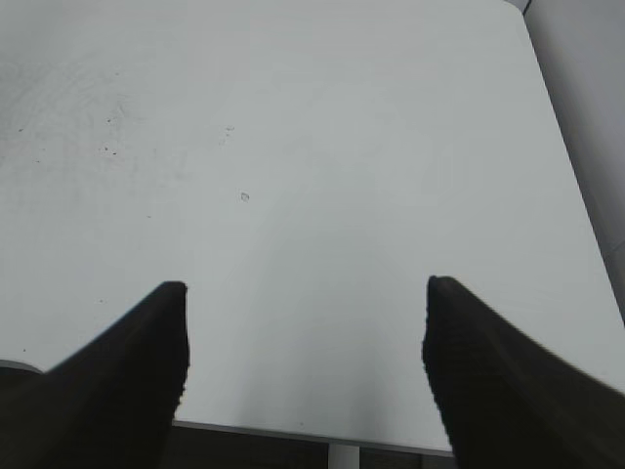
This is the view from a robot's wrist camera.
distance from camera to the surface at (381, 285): 37.8 centimetres
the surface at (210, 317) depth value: 34.5 centimetres
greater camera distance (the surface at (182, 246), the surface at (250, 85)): The surface at (250, 85)
